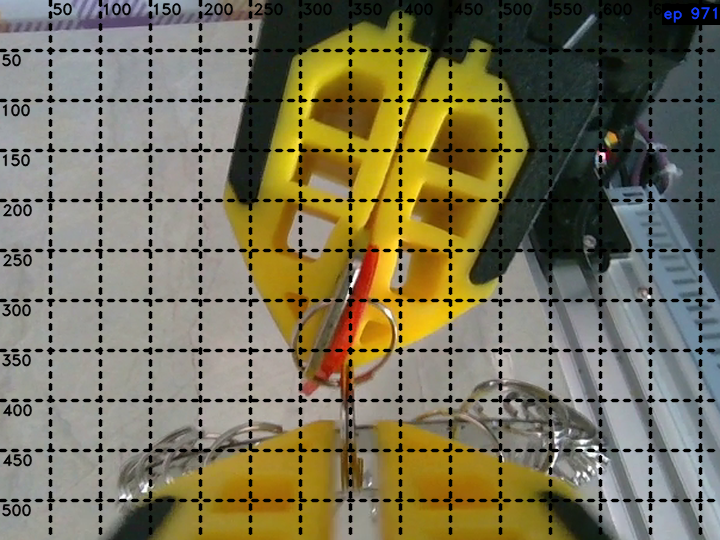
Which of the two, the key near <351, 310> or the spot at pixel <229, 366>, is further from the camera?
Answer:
the spot at pixel <229, 366>
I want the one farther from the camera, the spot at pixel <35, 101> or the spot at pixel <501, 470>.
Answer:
the spot at pixel <35, 101>
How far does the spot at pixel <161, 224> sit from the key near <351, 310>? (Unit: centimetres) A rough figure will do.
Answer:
approx. 34 cm
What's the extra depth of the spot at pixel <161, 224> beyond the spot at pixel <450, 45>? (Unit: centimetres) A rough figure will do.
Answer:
approx. 30 cm
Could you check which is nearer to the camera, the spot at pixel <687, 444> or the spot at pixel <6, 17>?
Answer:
the spot at pixel <687, 444>
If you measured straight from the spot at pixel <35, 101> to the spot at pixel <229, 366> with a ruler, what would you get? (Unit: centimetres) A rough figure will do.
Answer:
approx. 37 cm
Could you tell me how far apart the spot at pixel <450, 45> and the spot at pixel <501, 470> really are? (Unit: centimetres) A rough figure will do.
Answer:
approx. 7 cm
